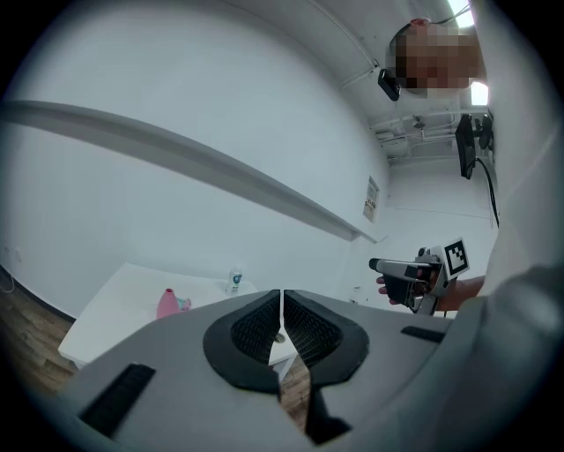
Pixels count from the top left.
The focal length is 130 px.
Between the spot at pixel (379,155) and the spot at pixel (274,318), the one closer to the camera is the spot at pixel (274,318).
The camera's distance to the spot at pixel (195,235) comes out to 0.73 m.
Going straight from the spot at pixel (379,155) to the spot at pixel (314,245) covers 1.92 m.
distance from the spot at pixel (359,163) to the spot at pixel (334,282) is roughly 1.51 m
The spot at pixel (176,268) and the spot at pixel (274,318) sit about 0.89 m from each other.
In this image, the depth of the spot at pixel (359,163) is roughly 1.37 m.
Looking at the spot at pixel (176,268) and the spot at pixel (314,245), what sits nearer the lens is the spot at pixel (176,268).
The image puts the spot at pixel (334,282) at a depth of 1.60 m.
